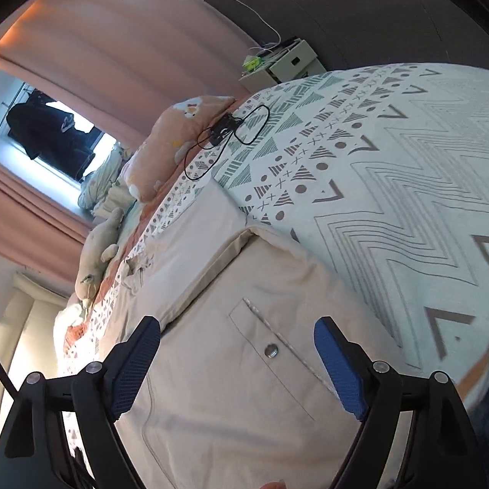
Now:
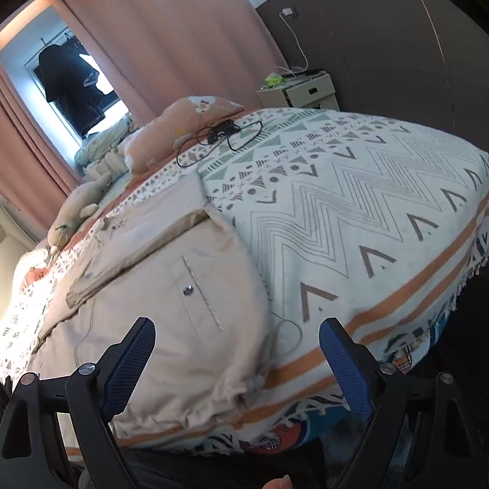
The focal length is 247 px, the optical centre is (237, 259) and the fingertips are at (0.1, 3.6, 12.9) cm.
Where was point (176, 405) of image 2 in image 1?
out of view
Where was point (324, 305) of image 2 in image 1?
[461, 332]
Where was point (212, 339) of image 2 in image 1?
[330, 414]
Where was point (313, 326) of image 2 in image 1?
[454, 362]
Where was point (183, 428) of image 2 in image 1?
out of view
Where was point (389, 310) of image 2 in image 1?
out of view
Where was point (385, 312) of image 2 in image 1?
out of view
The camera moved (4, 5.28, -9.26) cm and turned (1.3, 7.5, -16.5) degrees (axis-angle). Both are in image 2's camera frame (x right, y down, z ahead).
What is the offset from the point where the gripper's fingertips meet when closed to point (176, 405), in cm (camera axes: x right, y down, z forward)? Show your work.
Match in image 1: out of view, so can't triangulate
Estimated depth ≈ 20.6 cm
Right of the camera ≈ -6.0 cm
Down from the camera ≈ 14.3 cm
Offset = (right, down, depth) - fingertips = (-6.0, 14.3, 20.6) - (0.1, 3.6, 12.9) = (-6.1, 10.7, 7.7) cm
Between the fingers? no
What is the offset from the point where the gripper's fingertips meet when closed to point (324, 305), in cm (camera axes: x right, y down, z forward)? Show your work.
Match in image 1: (461, 332)
Lens distortion: too large to triangulate
Estimated depth ≈ 22.5 cm
Right of the camera ≈ 8.4 cm
Down from the camera ≈ 4.4 cm
Offset = (right, down, depth) - fingertips = (8.4, 4.4, 22.5) - (0.1, 3.6, 12.9) = (8.3, 0.8, 9.6) cm
Between the fingers? no
